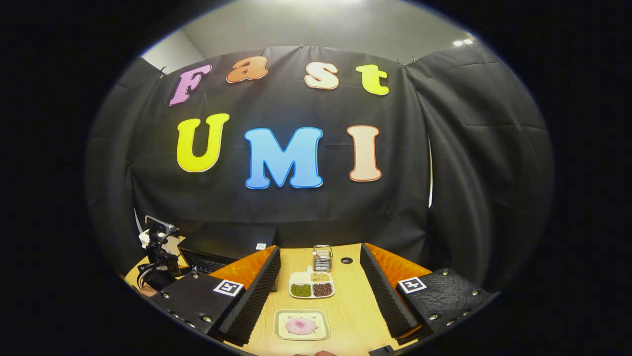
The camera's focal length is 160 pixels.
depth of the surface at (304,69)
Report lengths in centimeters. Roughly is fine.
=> 61 cm
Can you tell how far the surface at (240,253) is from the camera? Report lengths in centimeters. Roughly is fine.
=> 39 cm
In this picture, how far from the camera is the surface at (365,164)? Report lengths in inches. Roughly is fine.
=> 27 in
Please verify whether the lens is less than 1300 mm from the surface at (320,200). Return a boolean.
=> true
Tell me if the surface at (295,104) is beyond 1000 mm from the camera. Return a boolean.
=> false
